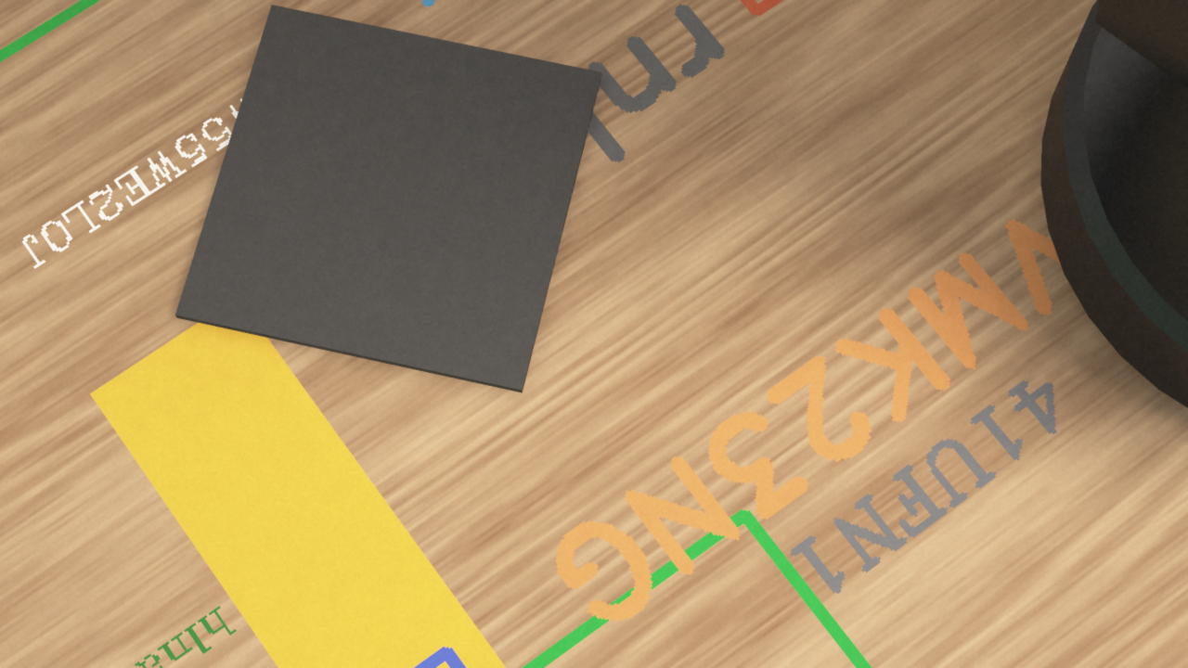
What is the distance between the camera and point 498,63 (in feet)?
1.801

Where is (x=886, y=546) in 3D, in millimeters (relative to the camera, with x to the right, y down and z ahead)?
(68, 50, 510)

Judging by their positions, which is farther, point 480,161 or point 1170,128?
point 480,161

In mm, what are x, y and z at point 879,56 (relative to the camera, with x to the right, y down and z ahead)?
(72, -70, 552)

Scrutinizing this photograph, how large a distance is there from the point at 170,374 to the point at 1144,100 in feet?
0.786

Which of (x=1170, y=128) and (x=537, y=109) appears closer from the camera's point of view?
(x=1170, y=128)

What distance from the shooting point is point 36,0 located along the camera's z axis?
558 mm

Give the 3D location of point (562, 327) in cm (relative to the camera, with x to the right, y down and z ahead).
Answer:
(-0.8, -0.1, 52.8)

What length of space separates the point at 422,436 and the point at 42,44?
144 mm

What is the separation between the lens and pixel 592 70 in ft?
1.798

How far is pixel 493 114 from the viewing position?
54.4cm

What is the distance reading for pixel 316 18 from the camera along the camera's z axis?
1.815 feet

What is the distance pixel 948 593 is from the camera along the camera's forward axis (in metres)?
0.506

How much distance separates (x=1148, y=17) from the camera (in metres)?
0.430

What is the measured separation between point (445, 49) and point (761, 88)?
80 millimetres

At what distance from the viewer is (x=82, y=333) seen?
0.527 meters

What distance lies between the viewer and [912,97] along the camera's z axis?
548mm

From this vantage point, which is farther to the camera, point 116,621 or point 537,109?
point 537,109

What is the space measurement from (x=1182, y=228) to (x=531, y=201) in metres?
0.155

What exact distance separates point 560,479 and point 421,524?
34mm
